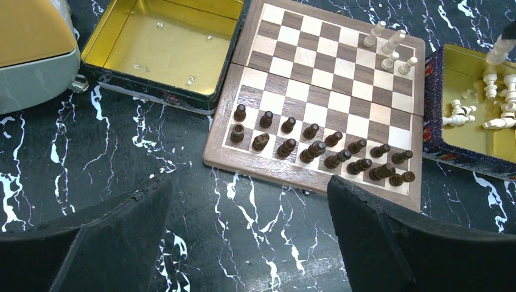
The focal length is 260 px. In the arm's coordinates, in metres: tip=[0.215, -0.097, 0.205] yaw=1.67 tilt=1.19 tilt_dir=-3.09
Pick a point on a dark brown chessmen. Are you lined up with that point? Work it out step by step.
Dark brown chessmen: at (316, 149)
Where the gripper would land if lowered straight down: (230, 209)
Error right in the picture ≈ 0.092 m
Error up in the picture ≈ 0.063 m
Picture right, in the arm's axes = (cos(yaw), sin(yaw)) = (cos(1.67), sin(1.67)) = (-0.099, 0.995)
Picture up, in the arm's axes = (-sin(yaw), cos(yaw)) = (-0.995, -0.099)
Move = error right × picture right + error up × picture up = 0.092 × (-0.099, 0.995) + 0.063 × (-0.995, -0.099) = (-0.072, 0.085) m
Target = tip + move = (0.215, -0.097) + (-0.072, 0.085) = (0.143, -0.012) m
Length of the move = √((-0.072)² + 0.085²) = 0.111 m
Lined up (within 0.02 m)? 0.111 ≥ 0.02, so no
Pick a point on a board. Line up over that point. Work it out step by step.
Board: at (306, 75)
Where the gripper would land if lowered straight down: (230, 209)
Error right in the picture ≈ 0.101 m
Error up in the picture ≈ 0.185 m
Picture right, in the arm's axes = (cos(yaw), sin(yaw)) = (cos(1.67), sin(1.67)) = (-0.099, 0.995)
Picture up, in the arm's axes = (-sin(yaw), cos(yaw)) = (-0.995, -0.099)
Move = error right × picture right + error up × picture up = 0.101 × (-0.099, 0.995) + 0.185 × (-0.995, -0.099) = (-0.194, 0.082) m
Target = tip + move = (0.215, -0.097) + (-0.194, 0.082) = (0.021, -0.015) m
Length of the move = √((-0.194)² + 0.082²) = 0.211 m
Lined up before moving (within 0.02 m)? 0.211 ≥ 0.02, so no
